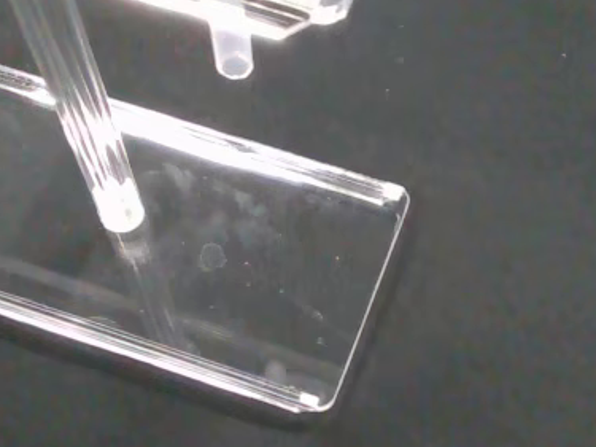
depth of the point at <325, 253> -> 36 cm
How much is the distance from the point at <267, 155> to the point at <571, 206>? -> 12 cm
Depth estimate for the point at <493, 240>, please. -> 37 cm
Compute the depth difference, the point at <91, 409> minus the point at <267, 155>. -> -5 cm
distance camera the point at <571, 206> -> 37 cm
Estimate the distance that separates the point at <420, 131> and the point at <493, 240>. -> 6 cm
